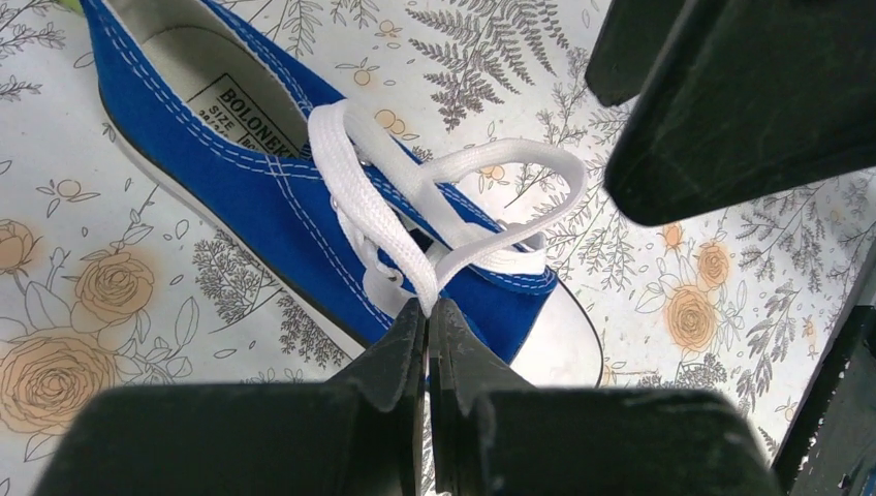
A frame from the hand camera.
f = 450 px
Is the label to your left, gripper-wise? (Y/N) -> Y
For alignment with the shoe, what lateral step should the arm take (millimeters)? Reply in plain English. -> The horizontal offset in the image from the tool tip to the shoe is 40 mm to the left.
